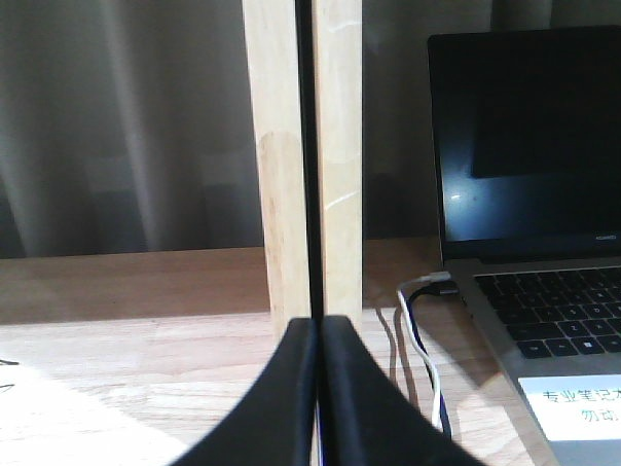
Looking at the paper located at <577, 406>, you'd find the gripper off to the left in this shot.
to line up with the gripper, the laptop should go in the frame to the left.
Looking at the image, the laptop is positioned relative to the paper located at <577, 406> in this vertical direction: up.
